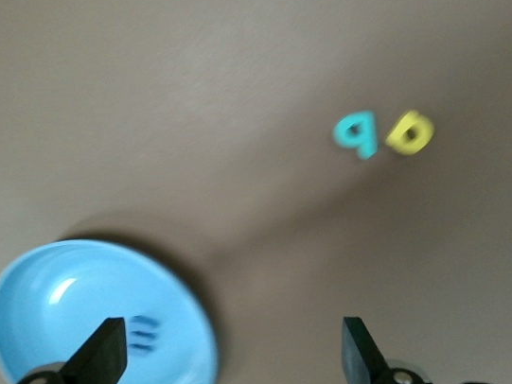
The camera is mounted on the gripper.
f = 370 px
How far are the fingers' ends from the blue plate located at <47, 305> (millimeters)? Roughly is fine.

244

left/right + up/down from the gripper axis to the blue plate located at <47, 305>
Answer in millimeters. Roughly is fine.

left 179, then down 59

